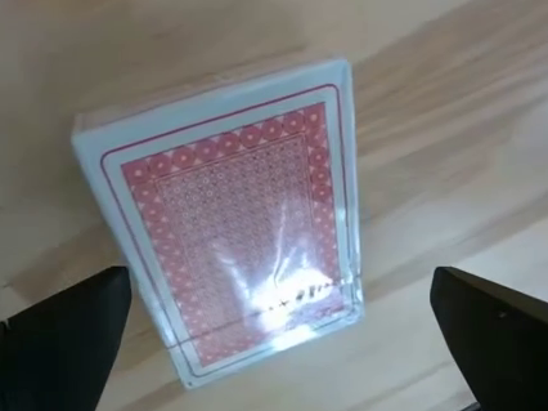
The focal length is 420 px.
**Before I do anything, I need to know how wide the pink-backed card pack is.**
Looks like 7.4 cm.

